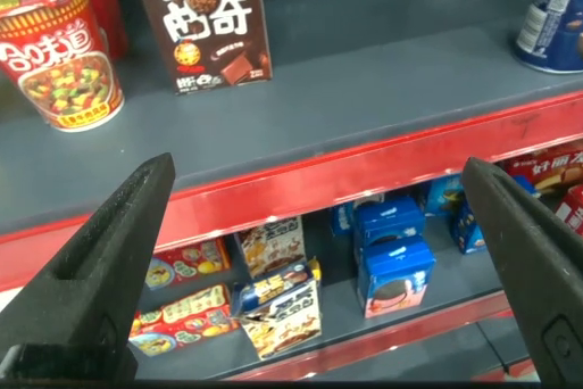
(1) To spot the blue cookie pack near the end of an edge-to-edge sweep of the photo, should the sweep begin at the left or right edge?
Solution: left
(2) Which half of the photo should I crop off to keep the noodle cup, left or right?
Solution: right
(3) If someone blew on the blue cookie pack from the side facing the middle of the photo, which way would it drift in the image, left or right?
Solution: right
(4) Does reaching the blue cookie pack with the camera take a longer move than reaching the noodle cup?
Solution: yes
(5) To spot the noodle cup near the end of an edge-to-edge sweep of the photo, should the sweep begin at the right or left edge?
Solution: right
